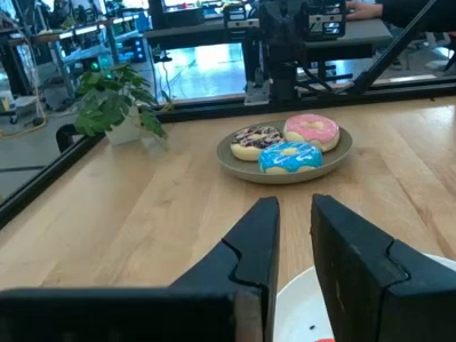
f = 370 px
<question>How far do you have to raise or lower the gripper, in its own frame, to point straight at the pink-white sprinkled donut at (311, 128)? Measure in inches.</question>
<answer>4.1 inches down</answer>
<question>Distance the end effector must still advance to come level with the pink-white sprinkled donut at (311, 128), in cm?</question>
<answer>39.1 centimeters</answer>
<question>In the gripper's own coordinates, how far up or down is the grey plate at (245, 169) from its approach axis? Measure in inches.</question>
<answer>5.9 inches down</answer>
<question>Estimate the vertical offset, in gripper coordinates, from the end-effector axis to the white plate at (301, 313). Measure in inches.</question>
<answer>6.2 inches down</answer>
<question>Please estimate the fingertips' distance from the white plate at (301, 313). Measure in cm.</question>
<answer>19.7 centimeters</answer>
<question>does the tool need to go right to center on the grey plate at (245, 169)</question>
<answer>no</answer>
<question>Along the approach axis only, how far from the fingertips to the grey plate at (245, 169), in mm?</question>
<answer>352 millimeters</answer>
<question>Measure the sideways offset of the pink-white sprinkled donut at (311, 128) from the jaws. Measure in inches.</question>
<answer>2.5 inches right</answer>
